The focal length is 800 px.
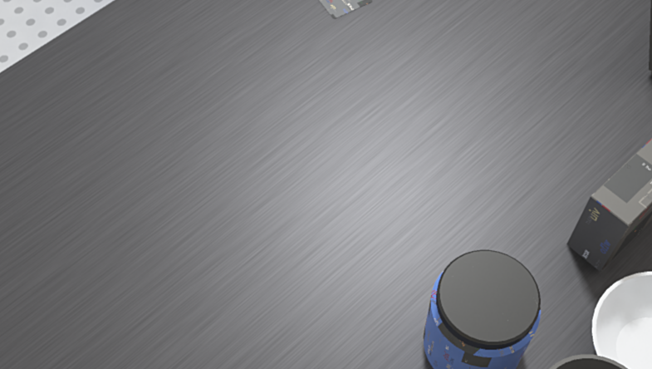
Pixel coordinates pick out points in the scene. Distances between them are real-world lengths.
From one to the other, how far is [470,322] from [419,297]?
0.133 meters

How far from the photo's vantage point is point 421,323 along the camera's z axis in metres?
0.732

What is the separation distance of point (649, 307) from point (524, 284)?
16.9 cm

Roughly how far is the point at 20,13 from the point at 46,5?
2.53 inches

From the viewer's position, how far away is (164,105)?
87.1 cm

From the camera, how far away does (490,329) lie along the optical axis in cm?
61.1

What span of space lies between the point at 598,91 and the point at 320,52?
30.7cm

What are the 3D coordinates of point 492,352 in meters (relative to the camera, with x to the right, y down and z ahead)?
(0.129, 0.131, 0.619)

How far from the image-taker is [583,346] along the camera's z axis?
0.716 m

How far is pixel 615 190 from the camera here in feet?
2.267

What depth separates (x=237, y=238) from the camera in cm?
78.4

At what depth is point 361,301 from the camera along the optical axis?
2.446ft

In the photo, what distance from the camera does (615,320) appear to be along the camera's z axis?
2.349ft

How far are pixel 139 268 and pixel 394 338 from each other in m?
0.253

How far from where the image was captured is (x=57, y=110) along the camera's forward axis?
87.3 centimetres

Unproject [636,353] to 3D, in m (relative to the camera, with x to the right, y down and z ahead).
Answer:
(0.275, 0.150, 0.707)

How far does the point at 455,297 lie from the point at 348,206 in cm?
20.1

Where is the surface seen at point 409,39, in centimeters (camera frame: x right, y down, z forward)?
(9.6, -16.5, 90.8)
